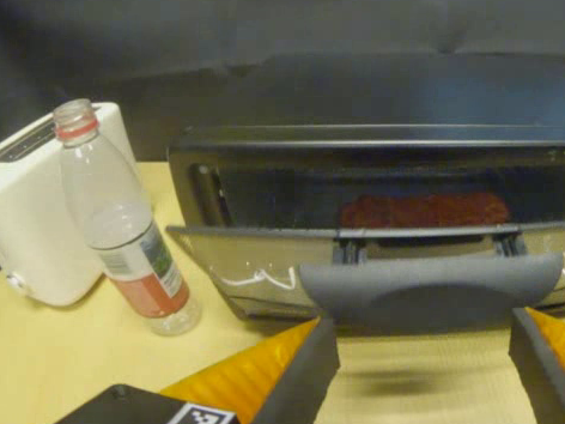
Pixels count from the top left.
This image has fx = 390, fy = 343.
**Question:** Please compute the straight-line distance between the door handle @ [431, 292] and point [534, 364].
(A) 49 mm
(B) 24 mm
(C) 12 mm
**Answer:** A

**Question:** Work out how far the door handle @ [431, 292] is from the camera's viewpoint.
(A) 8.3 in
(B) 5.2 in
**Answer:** B

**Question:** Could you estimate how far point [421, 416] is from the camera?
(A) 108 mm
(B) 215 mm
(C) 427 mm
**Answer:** B

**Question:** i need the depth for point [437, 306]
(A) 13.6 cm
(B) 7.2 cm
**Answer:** A

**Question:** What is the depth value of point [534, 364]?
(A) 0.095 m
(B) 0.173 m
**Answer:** A

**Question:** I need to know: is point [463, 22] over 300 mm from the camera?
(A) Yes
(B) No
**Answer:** A

